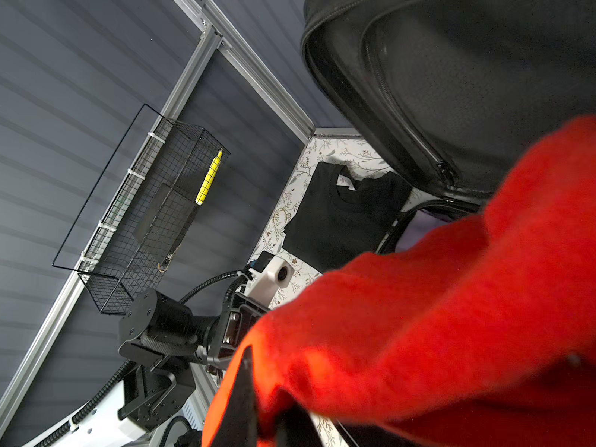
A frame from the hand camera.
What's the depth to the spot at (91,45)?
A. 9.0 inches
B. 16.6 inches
B

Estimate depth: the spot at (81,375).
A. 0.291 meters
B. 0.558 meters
B

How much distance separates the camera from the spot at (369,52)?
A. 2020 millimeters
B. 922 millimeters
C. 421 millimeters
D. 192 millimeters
D

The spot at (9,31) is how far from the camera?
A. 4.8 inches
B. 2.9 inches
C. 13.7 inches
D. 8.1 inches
C

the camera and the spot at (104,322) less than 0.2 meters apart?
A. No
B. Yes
A

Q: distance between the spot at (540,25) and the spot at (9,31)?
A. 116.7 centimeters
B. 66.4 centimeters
B

